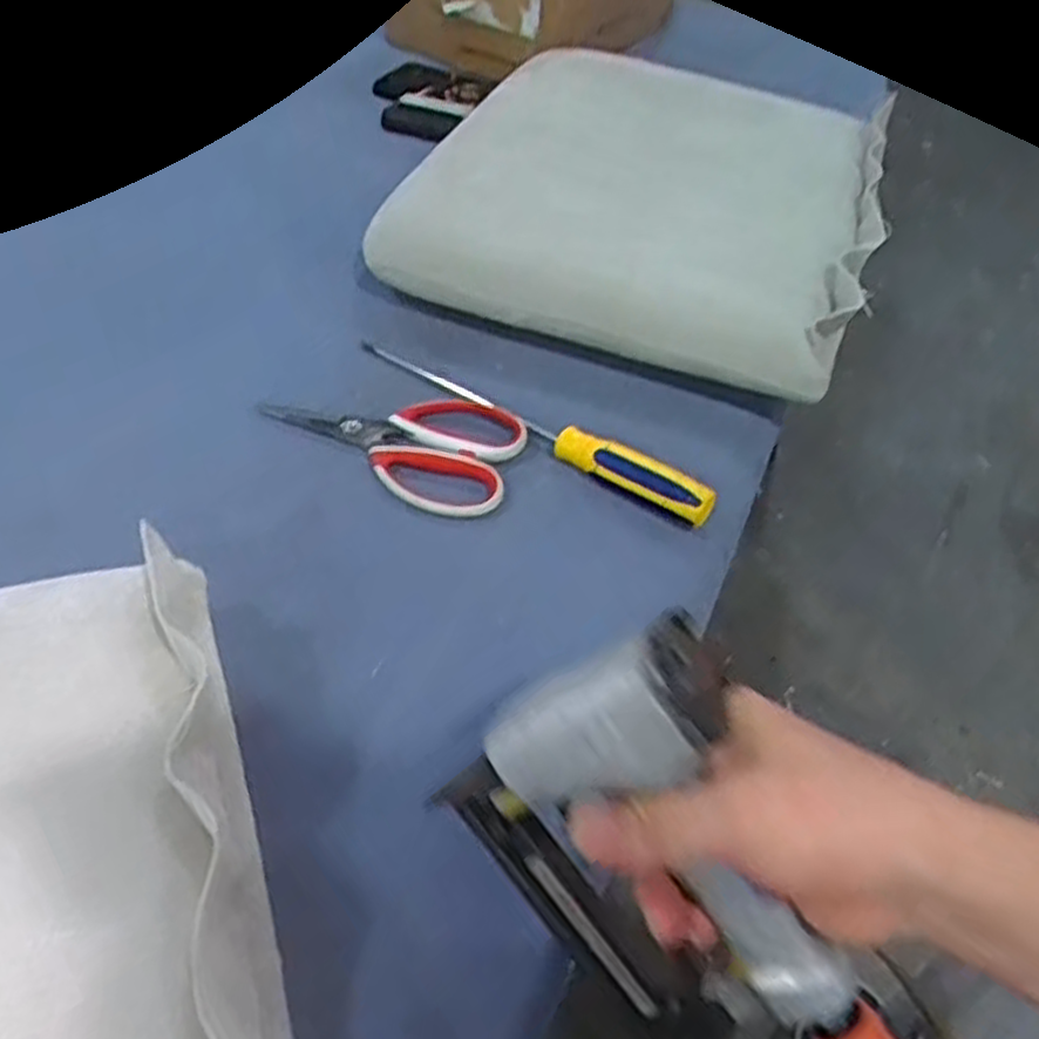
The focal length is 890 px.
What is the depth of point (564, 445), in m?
0.606
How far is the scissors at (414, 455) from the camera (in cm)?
60.4
